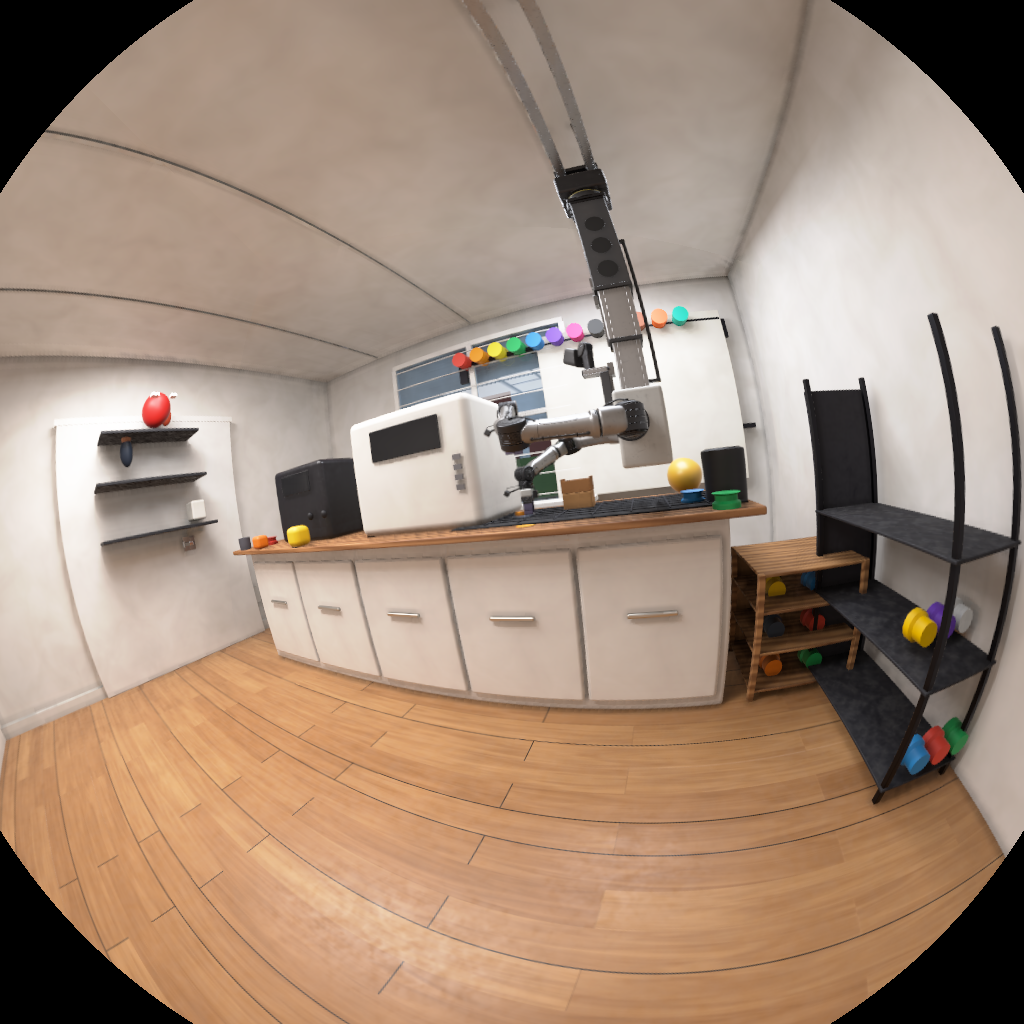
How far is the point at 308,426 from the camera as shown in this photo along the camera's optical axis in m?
3.809

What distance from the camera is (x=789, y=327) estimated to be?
1.625 meters

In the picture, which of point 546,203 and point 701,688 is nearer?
point 701,688

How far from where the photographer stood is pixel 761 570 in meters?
1.198

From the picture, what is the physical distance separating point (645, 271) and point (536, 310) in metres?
1.094

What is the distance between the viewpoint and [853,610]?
35.46 inches

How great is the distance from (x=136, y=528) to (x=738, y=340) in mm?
5262

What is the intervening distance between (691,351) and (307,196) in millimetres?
2895

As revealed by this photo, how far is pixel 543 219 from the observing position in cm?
176.0

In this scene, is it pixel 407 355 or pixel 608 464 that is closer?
pixel 608 464

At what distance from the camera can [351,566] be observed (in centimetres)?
181.8

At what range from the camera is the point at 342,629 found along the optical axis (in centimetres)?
192.4

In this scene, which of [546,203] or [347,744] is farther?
[546,203]

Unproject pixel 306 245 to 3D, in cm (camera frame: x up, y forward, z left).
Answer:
(160.9, 152.8, 124.0)

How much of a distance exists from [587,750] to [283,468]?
3874mm

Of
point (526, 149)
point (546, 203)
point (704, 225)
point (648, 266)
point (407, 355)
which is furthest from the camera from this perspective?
point (407, 355)

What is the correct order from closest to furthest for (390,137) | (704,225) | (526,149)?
(390,137)
(526,149)
(704,225)

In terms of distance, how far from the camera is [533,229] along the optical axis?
6.116 ft

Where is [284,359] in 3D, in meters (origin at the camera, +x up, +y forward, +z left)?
(1.586, 3.036, 2.366)

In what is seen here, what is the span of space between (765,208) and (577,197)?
1.390 m

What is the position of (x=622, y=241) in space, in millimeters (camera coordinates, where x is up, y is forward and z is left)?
(1123, 1169, -459)

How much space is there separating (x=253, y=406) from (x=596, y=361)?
3.461 meters

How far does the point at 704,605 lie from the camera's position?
123.0cm
